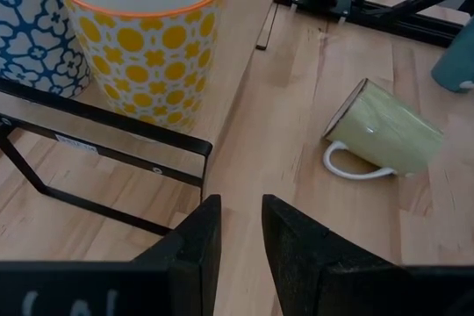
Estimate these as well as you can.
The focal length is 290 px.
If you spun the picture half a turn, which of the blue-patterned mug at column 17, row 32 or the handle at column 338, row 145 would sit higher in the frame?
the handle

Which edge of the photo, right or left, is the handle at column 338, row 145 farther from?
left

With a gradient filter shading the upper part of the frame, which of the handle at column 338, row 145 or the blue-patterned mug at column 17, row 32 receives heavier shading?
the blue-patterned mug

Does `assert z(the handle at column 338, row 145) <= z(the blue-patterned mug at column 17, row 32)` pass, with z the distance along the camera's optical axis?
no

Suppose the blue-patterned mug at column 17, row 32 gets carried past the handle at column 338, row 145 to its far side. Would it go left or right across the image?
right

